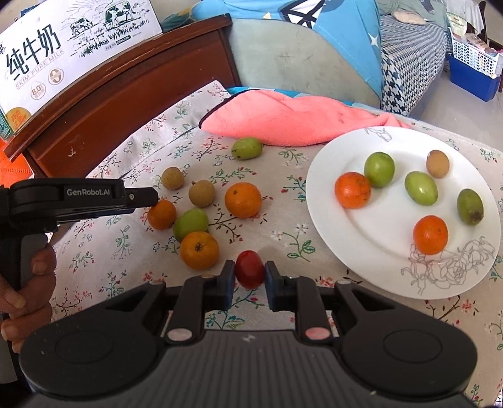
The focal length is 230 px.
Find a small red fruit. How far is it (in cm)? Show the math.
Position in the image: (250, 274)
Opposite edges: (244, 251), (254, 288)
Span in the image = √((254 - 244)² + (288 - 251)²) = 38 px
Real span ≈ 2.3 cm
Depth = focal length × real span / span in the image = 230 × 2.3 / 38 = 13.9 cm
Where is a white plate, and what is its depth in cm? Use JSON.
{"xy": [355, 251], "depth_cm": 15.6}
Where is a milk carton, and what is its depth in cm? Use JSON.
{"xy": [79, 47], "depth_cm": 25.3}
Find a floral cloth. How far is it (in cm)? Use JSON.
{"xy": [126, 251], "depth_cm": 23.1}
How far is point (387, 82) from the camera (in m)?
0.33
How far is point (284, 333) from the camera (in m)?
0.06
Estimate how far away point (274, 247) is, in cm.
18.8
